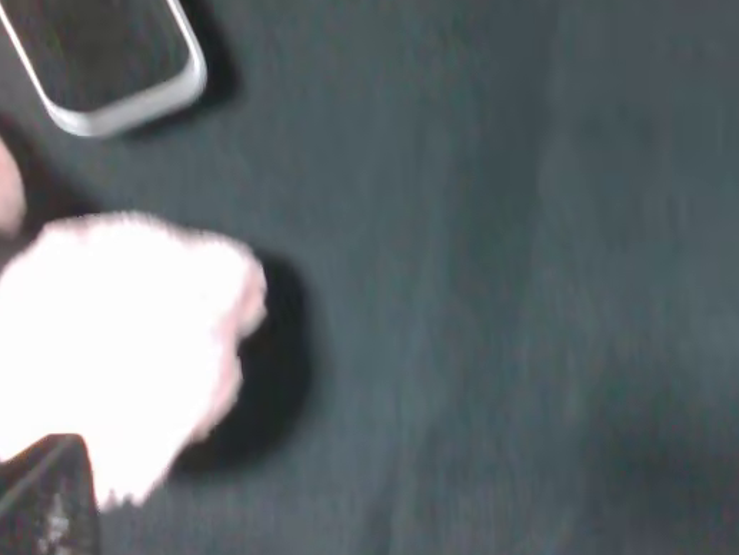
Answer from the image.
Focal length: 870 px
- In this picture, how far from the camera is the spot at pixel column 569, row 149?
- approx. 36.7 cm
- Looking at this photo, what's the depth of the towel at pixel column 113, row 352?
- approx. 28.8 cm
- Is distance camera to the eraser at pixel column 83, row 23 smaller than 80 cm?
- yes
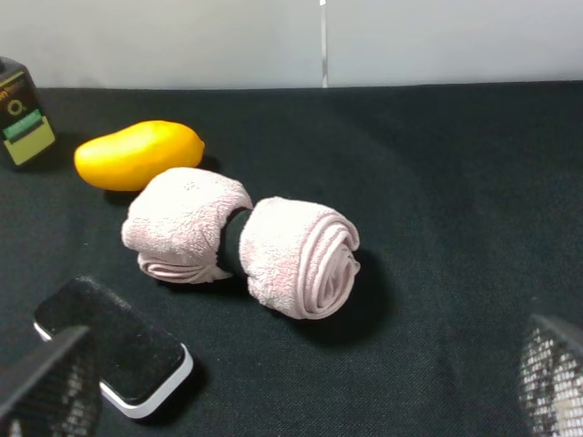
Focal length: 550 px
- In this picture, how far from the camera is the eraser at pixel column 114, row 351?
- approx. 39.6 cm
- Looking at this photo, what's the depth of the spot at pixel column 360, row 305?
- approx. 44.5 cm
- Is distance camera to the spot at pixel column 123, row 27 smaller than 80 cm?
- yes
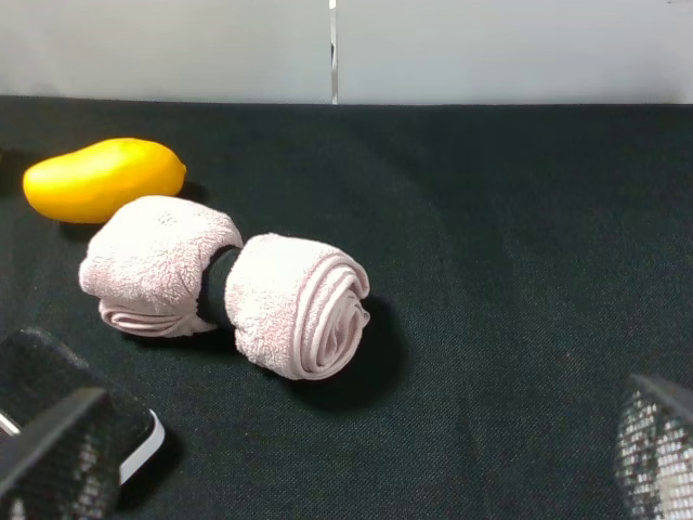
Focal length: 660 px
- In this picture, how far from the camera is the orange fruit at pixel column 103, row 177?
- approx. 50.3 cm
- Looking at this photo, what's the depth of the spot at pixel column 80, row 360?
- approx. 41.4 cm
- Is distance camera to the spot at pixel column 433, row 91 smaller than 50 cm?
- no
